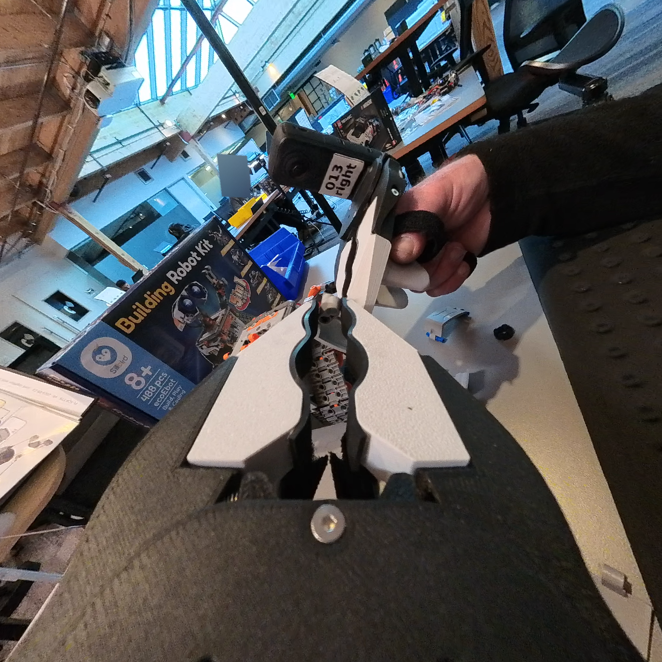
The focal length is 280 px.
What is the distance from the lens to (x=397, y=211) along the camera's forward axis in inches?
8.13

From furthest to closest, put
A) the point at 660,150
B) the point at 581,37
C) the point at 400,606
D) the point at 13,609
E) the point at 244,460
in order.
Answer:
the point at 13,609
the point at 581,37
the point at 660,150
the point at 244,460
the point at 400,606

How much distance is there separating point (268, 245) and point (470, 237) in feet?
1.957

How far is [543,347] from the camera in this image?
0.757 feet

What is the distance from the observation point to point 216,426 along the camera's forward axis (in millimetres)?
71

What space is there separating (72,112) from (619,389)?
6245 mm

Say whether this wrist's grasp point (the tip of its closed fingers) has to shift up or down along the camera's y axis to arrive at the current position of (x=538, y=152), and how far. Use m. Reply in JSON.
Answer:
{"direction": "up", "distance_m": 0.122}

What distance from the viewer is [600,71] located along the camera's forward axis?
2055 mm

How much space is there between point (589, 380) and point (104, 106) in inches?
203.12

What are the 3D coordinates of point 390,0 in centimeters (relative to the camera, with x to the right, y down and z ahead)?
(98.9, -552.9, 464.7)

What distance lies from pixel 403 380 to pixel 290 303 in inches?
9.24

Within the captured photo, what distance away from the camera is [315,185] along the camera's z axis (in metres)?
0.252

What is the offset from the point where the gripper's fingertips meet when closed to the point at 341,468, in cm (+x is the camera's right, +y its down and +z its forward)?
(1.0, 14.4, 10.8)

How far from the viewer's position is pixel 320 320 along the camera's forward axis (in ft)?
0.469

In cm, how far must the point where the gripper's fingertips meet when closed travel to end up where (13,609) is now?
345.4

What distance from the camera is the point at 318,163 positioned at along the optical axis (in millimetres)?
234

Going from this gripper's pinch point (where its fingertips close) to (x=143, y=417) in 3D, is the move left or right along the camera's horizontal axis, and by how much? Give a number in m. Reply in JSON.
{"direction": "left", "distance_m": 0.220}

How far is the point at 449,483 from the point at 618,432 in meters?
0.170

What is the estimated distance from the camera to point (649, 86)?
1.630 meters

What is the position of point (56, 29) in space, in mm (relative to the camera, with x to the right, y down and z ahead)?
(-2818, -3091, 2850)

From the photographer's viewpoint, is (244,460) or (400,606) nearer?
(400,606)

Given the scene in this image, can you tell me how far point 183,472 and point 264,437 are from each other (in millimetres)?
18

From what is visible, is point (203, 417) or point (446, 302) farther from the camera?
point (446, 302)

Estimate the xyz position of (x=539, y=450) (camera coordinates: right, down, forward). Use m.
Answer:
(0.140, 0.080, 0.186)

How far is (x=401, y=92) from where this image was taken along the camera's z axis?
13.170 feet

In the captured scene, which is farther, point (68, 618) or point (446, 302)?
point (446, 302)

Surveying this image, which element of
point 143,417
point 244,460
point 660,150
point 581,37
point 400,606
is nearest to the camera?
point 400,606
